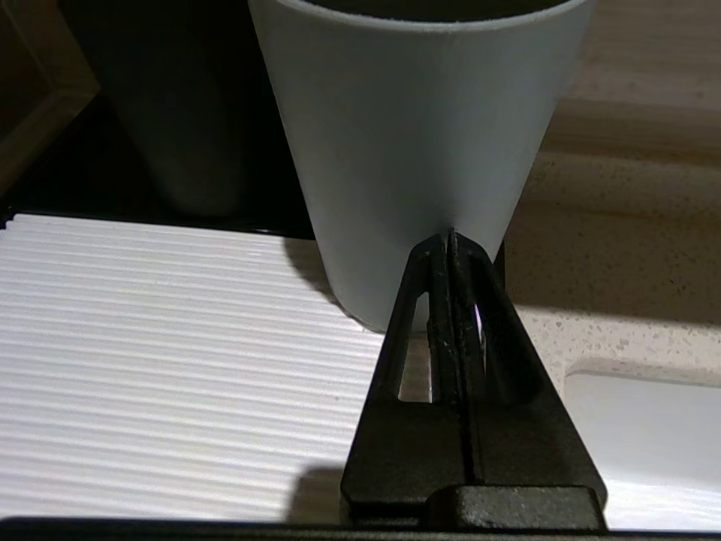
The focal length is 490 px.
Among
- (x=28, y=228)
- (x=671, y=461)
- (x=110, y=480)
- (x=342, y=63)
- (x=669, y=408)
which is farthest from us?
(x=671, y=461)

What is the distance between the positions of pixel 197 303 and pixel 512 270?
0.169m

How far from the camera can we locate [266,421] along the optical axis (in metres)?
0.154

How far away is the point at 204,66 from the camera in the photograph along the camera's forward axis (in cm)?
16.2

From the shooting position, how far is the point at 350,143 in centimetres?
11.5

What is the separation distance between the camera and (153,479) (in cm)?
14.4

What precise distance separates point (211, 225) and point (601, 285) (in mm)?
204

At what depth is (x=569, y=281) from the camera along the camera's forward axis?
26.3 centimetres

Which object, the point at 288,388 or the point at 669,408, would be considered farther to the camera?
the point at 669,408

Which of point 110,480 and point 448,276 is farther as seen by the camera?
point 110,480

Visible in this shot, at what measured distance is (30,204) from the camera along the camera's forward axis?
0.222 metres

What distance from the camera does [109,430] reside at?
0.155 meters

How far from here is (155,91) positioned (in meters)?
0.166

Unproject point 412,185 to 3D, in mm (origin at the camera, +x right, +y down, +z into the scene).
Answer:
(13, -20, 118)

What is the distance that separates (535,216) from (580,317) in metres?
0.072

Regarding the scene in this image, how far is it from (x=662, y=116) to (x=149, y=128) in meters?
0.247

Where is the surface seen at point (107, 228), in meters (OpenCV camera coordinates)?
(-0.103, -0.017, 0.210)

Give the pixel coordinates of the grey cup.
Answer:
[412, 150]
